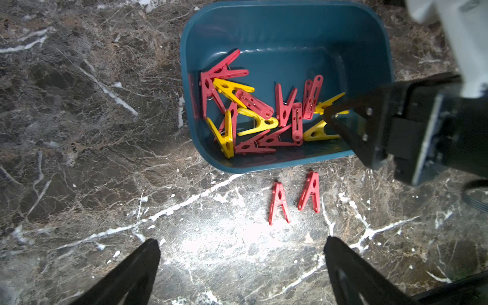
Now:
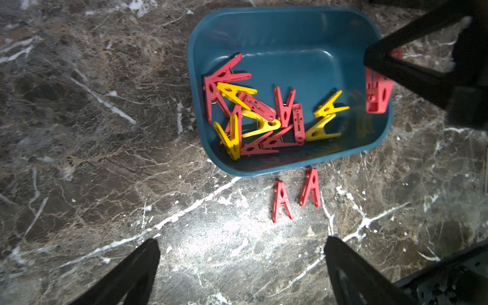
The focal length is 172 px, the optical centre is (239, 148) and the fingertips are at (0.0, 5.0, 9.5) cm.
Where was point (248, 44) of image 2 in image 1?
[247, 40]
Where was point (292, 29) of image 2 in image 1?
[293, 25]
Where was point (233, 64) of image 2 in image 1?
[231, 60]
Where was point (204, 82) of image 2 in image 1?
[200, 77]
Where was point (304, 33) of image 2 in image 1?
[306, 29]
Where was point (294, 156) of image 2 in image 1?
[291, 155]
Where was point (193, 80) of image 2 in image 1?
[184, 74]
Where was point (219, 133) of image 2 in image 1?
[212, 129]
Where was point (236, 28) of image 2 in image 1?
[233, 22]
